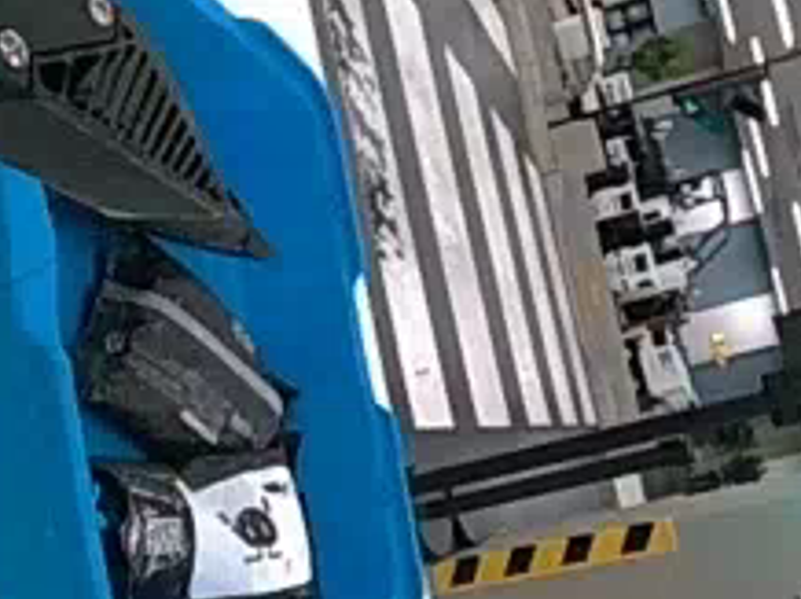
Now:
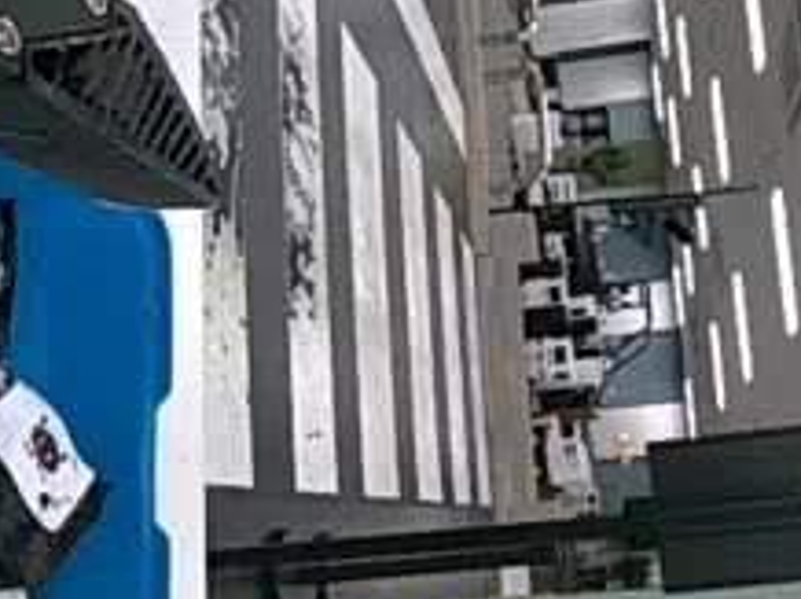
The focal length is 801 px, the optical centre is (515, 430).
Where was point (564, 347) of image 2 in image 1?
[643, 254]
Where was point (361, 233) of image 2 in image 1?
[431, 168]
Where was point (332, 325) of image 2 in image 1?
[420, 263]
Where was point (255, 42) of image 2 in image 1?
out of view
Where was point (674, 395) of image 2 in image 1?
[762, 286]
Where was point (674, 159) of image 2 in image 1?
[728, 36]
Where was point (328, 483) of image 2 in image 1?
[444, 417]
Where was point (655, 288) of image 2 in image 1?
[728, 177]
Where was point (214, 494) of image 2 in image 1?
hidden
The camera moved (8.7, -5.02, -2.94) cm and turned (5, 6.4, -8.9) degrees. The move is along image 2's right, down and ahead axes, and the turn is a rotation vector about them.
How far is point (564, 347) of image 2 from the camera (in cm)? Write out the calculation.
In image 1: (643, 254)
Lens distortion: small
With the camera's turn undone = (643, 254) rotated by (-5, -6.4, 8.9) degrees = (571, 342)
Parallax in x = 571 − 564 = 7 px, too small to triangulate
Depth by eye ≈ 839.2 cm
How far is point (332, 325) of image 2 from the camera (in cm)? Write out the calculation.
In image 1: (420, 263)
Lens distortion: small
With the camera's turn undone = (420, 263) rotated by (-5, -6.4, 8.9) degrees = (352, 313)
Parallax in x = 352 − 332 = 20 px
Pixels from centre = 352 − 515 = -163 px
Depth = (focal length × move right − pixels from centre × move ahead) ÷ parallax = (801 × 8.7 − (-163) × (-2.94)) ÷ 20 = (6968.7 − 479.22) ÷ 20 = 6489.48 ÷ 20 = 324.5 cm
